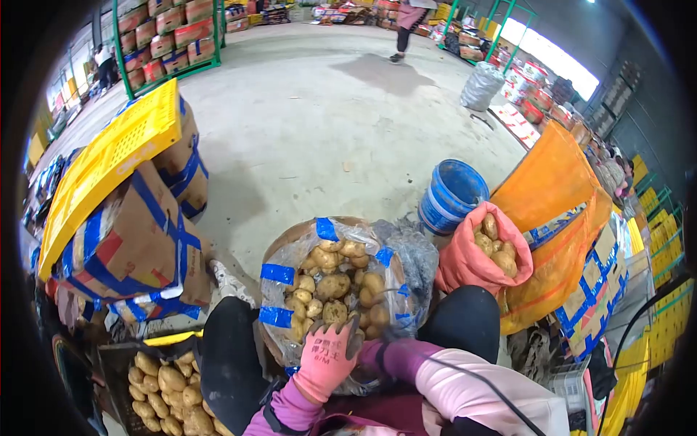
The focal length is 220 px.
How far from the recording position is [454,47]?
3.156m

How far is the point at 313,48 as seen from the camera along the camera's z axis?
1.924 metres

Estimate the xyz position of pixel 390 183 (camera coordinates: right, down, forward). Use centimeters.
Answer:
(15.6, -19.3, 112.2)

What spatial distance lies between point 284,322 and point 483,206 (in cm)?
72.8

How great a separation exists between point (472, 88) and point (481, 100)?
0.158 meters

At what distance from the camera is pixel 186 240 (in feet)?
1.797

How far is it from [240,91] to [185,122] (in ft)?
3.677

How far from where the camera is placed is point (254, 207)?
2.972 ft

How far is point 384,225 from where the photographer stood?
0.912 meters

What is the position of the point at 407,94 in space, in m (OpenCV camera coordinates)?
(0.435, -1.161, 1.789)

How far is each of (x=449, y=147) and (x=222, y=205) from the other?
144.0 cm

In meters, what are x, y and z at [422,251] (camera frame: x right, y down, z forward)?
(0.224, 0.108, 0.778)

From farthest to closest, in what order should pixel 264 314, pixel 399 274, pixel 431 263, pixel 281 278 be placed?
pixel 431 263 > pixel 399 274 > pixel 281 278 > pixel 264 314

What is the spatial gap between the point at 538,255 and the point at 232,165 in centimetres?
145.8

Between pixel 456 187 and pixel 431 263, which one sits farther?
pixel 456 187

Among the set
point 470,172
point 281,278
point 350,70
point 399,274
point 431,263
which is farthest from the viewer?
point 350,70

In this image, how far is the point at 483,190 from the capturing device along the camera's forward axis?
0.877 meters

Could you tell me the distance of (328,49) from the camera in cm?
201.0

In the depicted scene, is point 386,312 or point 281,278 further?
point 386,312

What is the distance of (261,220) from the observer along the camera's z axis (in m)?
0.869

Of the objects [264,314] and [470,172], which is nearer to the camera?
[264,314]

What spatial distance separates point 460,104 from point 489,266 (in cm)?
198.3

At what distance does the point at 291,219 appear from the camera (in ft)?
2.939
